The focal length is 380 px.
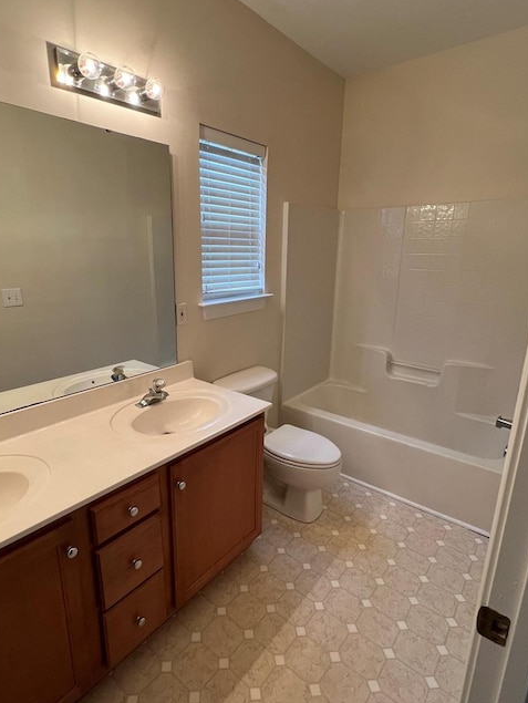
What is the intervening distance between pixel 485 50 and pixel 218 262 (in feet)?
6.40

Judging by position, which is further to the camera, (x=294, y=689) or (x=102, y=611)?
(x=294, y=689)

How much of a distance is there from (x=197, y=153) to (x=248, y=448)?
4.55ft

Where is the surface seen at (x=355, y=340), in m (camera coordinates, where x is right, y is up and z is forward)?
(0.70, 0.09, 3.00)

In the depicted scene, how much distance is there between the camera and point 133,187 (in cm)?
153

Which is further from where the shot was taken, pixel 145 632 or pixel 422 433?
pixel 422 433

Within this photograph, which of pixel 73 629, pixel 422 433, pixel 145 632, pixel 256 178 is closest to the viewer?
pixel 73 629

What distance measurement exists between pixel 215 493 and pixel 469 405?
1929 mm

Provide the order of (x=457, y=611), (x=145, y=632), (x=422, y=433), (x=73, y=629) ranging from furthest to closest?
(x=422, y=433) → (x=457, y=611) → (x=145, y=632) → (x=73, y=629)

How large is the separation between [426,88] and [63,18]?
2.14m

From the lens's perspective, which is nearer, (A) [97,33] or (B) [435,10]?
(A) [97,33]

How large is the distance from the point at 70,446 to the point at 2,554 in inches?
15.9

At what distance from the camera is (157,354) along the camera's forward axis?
1.75 metres

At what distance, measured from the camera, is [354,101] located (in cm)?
266

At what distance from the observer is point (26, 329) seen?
128 cm

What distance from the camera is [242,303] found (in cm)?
216

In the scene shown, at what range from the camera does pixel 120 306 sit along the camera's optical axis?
1.58m

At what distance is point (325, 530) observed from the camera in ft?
6.78

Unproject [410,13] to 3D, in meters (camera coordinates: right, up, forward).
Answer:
(0.74, 1.74, 1.97)

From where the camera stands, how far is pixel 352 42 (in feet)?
7.22

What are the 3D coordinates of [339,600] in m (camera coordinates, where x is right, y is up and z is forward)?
(0.31, -1.07, 1.67)

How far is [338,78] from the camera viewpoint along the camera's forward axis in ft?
8.49

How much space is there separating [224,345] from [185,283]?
46 centimetres
